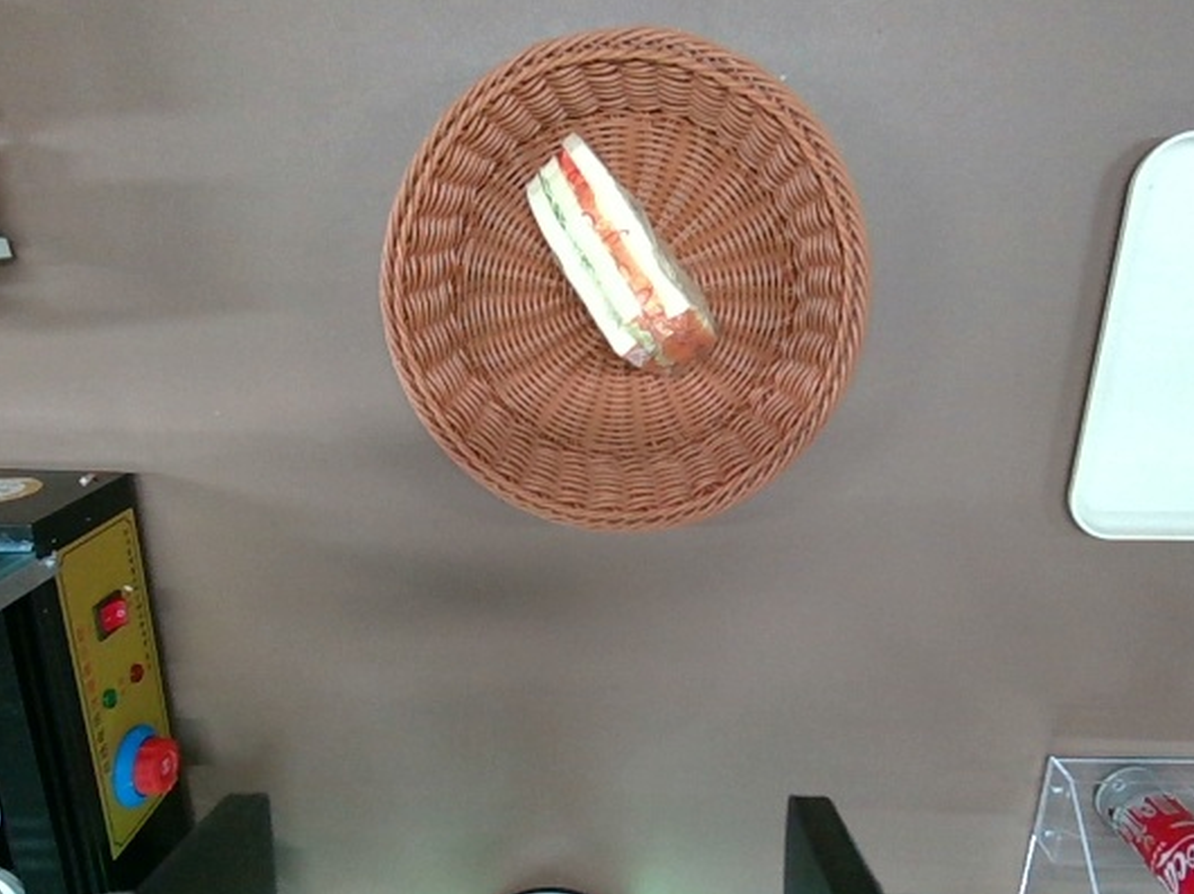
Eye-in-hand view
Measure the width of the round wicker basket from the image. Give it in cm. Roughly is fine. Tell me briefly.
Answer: About 29 cm.
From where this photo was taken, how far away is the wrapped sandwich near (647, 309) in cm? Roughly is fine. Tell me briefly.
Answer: 46 cm from the camera.
